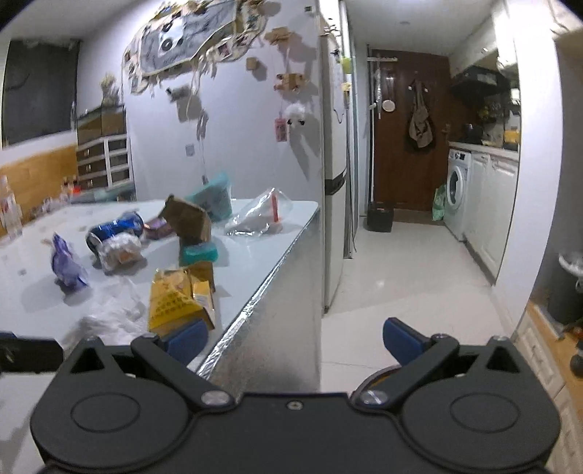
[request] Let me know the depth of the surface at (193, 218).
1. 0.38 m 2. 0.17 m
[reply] 1. 0.38 m
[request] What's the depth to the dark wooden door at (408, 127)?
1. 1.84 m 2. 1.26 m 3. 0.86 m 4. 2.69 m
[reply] 4. 2.69 m
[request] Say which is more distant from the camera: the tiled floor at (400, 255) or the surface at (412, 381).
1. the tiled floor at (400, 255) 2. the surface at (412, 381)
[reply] 1. the tiled floor at (400, 255)
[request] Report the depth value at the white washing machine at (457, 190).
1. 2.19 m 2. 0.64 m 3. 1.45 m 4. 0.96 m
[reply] 1. 2.19 m
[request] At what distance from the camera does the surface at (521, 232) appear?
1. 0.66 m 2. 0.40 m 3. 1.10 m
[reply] 3. 1.10 m
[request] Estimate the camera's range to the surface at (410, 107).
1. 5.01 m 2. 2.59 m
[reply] 2. 2.59 m
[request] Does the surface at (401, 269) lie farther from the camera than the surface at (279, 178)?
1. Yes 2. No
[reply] 1. Yes
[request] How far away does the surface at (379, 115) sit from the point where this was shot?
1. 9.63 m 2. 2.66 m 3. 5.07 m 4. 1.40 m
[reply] 2. 2.66 m
